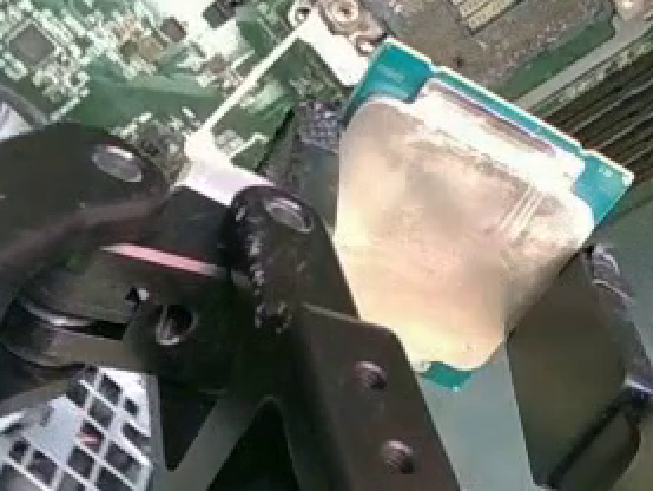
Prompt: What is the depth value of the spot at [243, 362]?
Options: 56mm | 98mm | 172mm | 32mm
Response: 98mm

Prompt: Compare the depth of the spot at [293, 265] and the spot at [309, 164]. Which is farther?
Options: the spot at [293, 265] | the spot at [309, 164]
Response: the spot at [309, 164]

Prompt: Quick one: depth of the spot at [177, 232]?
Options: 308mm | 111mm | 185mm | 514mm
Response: 111mm

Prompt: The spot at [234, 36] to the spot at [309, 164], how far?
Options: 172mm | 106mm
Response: 172mm

